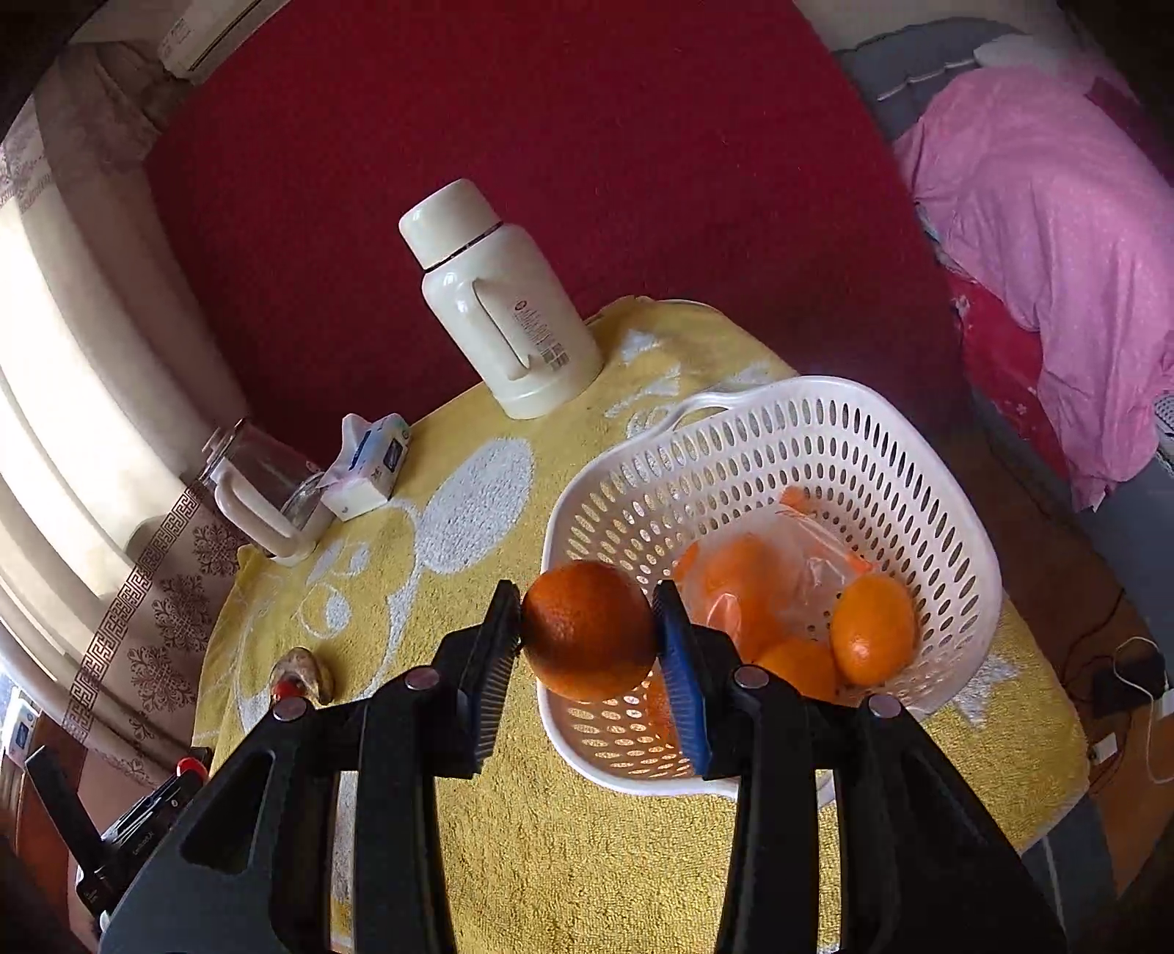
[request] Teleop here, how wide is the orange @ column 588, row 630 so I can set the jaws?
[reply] 3.3 centimetres
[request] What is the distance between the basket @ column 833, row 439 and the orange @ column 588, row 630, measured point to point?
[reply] 16.6 centimetres
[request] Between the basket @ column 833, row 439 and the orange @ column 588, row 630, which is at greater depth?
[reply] the basket
